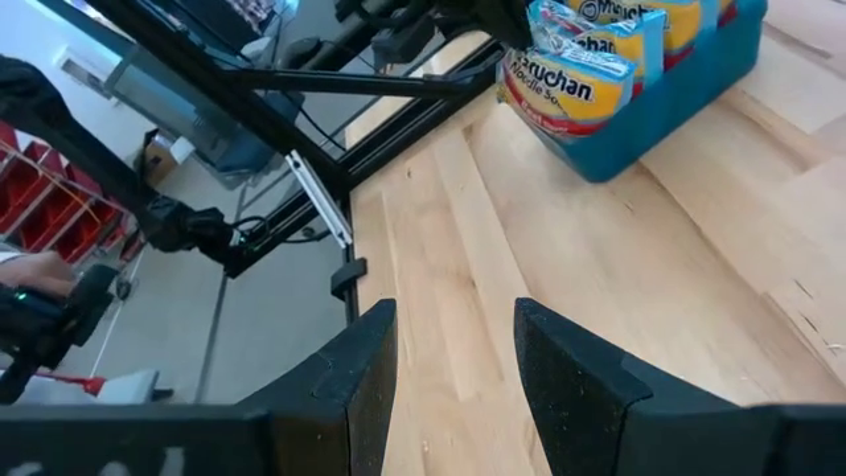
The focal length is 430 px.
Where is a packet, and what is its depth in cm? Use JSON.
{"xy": [565, 86], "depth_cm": 32.4}
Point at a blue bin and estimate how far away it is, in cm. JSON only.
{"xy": [600, 154], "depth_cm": 35.7}
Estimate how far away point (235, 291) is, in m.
2.520
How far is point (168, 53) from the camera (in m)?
0.473
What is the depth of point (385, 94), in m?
0.558
